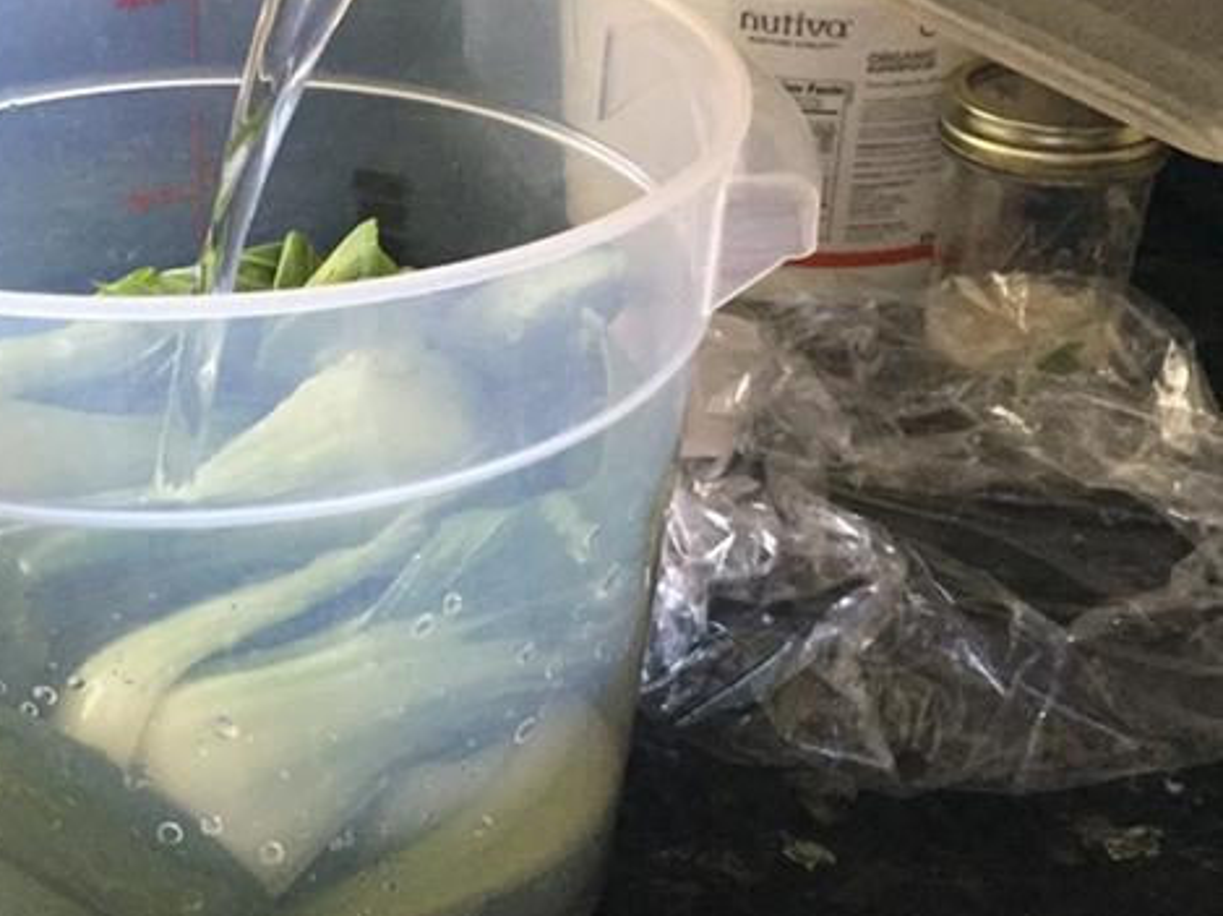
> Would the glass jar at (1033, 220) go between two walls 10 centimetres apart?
Yes
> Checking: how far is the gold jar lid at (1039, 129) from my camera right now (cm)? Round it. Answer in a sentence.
The camera is separated from the gold jar lid at (1039, 129) by 120 centimetres.
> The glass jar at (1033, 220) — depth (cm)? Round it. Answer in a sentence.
The glass jar at (1033, 220) appears at a camera distance of 123 centimetres.
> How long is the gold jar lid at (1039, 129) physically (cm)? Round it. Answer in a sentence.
Based on the photo, the length of the gold jar lid at (1039, 129) is estimated at 8 centimetres.
